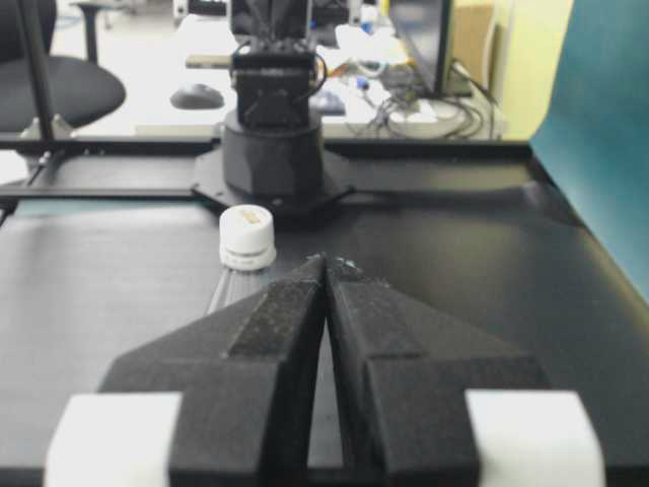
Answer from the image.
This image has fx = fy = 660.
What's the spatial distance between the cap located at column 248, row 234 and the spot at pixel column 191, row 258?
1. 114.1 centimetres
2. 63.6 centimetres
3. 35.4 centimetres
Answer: 3
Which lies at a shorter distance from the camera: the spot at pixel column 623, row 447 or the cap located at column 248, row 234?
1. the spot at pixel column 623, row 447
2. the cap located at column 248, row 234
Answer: 2
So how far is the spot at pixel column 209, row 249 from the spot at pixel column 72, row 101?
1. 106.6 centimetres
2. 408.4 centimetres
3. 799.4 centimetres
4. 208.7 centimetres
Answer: 1
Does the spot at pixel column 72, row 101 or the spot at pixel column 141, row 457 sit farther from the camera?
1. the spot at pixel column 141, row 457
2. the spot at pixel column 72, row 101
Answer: 2
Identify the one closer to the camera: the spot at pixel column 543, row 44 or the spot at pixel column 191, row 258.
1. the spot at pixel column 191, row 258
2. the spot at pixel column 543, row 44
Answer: 1
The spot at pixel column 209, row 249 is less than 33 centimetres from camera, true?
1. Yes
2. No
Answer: 2
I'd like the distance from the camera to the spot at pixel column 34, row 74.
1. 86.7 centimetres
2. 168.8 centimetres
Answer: 1
